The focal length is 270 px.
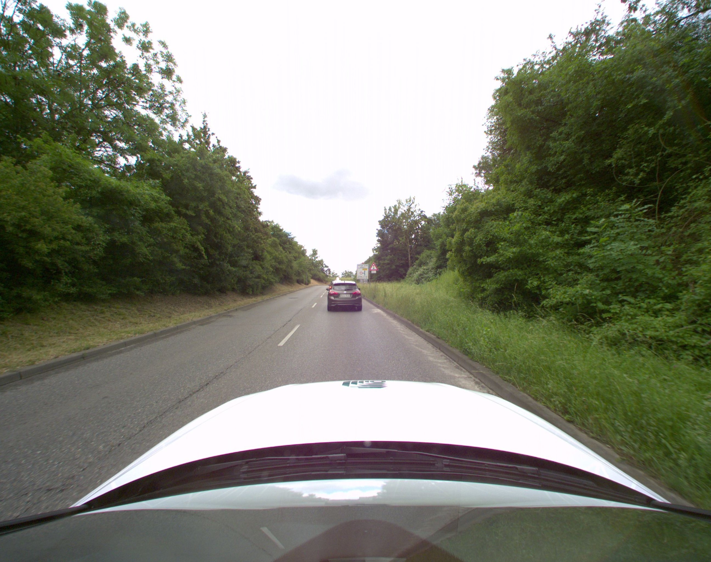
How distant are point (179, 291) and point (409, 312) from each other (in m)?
11.5

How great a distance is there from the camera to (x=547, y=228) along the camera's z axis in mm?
7347

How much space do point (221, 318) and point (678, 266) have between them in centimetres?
1297

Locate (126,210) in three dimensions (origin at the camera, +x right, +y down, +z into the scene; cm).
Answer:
(-746, -217, 850)

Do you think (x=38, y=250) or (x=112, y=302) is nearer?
(x=38, y=250)

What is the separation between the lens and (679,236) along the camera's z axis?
203 inches

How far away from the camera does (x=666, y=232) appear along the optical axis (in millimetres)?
5371

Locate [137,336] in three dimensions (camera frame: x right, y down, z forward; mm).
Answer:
(-5676, 1441, 6767)

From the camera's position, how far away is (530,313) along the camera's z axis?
7183mm

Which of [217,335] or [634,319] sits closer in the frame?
[634,319]

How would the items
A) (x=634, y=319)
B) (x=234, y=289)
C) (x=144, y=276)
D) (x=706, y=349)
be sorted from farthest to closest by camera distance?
(x=234, y=289), (x=144, y=276), (x=634, y=319), (x=706, y=349)

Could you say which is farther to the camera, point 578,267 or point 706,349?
point 578,267

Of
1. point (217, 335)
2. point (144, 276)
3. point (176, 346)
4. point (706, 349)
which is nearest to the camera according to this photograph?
point (706, 349)

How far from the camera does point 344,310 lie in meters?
13.6

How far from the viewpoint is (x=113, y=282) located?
368 inches

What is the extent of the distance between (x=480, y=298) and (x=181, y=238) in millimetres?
11834

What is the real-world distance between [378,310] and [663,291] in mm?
10164

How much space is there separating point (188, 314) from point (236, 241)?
728cm

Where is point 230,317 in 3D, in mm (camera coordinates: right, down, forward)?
(-5498, 1575, 11236)

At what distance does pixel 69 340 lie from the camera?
6.40 meters

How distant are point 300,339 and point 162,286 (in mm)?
9136

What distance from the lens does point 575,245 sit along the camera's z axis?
24.1 ft

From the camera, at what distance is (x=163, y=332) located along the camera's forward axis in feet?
25.3
